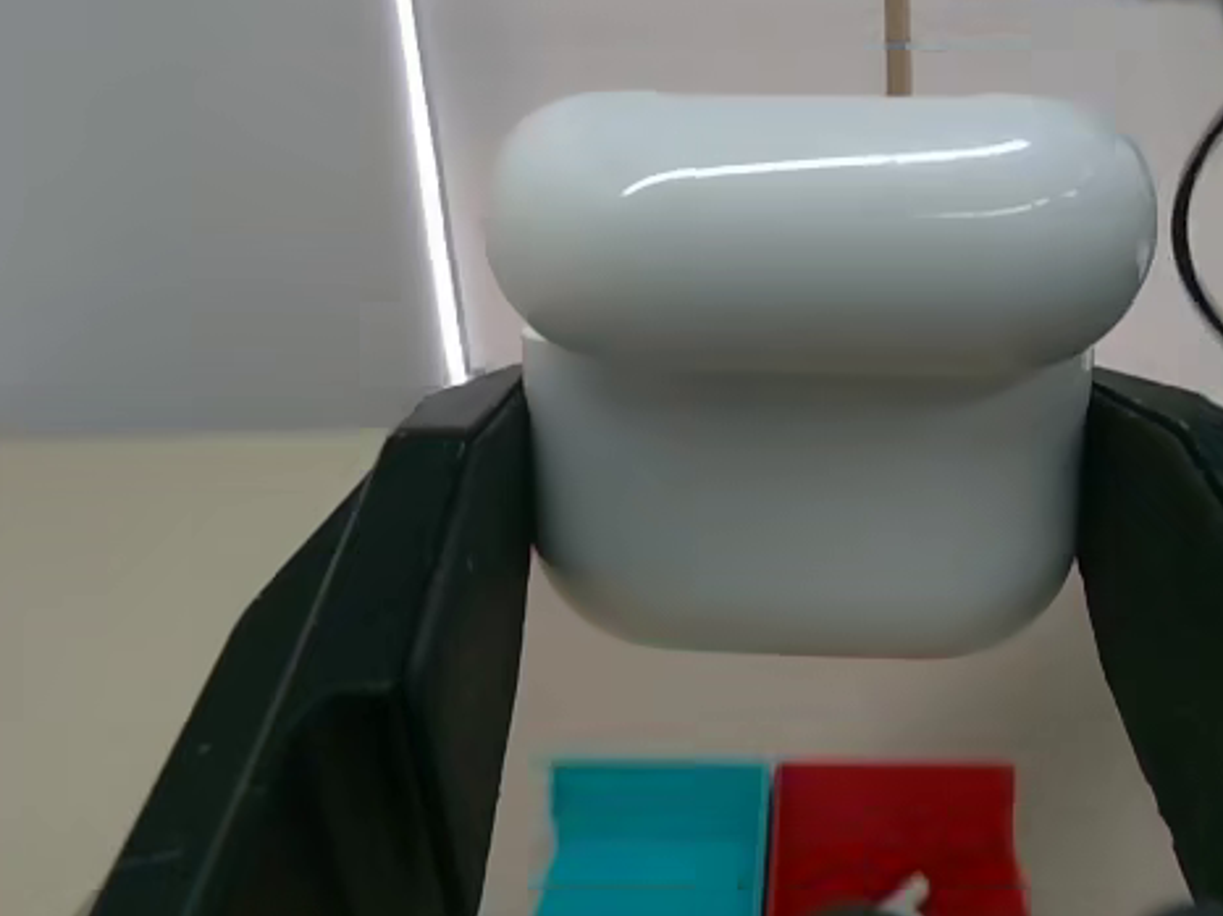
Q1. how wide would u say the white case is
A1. A grasp on the white case requires a jaw opening of about 4.8 cm.

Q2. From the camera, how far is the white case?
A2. The distance from the camera to the white case is 8.5 cm.

